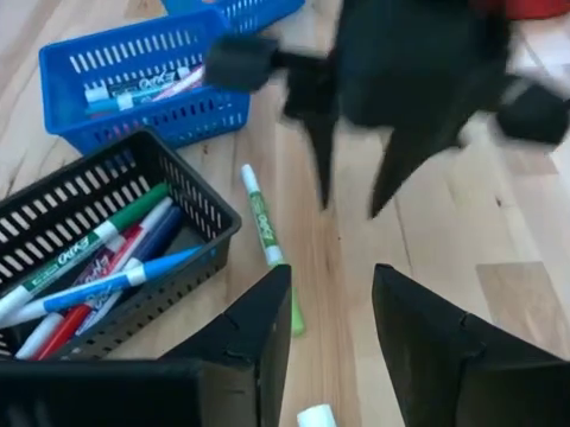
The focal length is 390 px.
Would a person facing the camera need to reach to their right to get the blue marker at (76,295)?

Yes.

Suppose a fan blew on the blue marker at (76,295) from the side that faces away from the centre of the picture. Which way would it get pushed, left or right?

Right.

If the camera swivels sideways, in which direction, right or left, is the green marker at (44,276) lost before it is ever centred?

Right.

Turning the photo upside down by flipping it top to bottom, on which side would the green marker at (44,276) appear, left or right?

Left.

